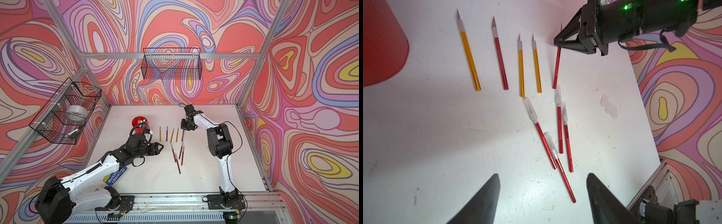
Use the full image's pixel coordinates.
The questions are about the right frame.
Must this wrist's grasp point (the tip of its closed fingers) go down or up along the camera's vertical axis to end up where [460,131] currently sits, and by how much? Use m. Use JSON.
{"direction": "up", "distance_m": 0.022}

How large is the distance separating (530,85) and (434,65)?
5.94 inches

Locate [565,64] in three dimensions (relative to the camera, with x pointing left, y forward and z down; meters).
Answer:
(-0.058, 0.326, -0.112)

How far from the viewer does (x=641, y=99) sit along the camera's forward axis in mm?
544

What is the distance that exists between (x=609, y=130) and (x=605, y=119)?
32mm

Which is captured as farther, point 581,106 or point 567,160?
point 581,106

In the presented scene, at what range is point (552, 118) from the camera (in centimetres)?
27.1

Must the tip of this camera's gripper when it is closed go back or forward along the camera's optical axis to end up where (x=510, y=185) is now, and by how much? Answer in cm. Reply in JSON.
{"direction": "forward", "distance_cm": 10.4}

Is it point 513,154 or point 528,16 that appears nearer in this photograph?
point 513,154

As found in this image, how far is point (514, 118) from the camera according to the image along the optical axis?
22.5 cm

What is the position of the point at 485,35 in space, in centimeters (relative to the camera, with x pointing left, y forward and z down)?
(10.4, 22.8, -12.8)

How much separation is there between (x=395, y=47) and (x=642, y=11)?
1.051 feet

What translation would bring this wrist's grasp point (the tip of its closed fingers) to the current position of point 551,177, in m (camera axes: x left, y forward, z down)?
(-0.015, 0.145, 0.071)

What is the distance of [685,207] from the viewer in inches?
11.64

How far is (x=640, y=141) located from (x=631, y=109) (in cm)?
11.3

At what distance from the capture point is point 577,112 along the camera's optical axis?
314mm

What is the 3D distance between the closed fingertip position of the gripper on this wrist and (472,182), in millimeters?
133

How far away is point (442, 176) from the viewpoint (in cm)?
15.9

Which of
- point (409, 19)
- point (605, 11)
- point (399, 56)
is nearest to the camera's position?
point (399, 56)

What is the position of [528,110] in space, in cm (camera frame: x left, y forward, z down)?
(2.8, 23.7, 0.0)

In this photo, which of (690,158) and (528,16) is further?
(690,158)

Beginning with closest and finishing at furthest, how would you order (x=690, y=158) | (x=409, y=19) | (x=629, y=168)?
(x=409, y=19)
(x=629, y=168)
(x=690, y=158)

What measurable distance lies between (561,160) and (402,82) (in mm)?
273

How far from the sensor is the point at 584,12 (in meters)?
0.219

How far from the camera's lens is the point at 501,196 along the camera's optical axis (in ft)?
0.621

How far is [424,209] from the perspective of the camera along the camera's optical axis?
5.74 inches

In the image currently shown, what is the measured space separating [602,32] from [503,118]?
0.221m
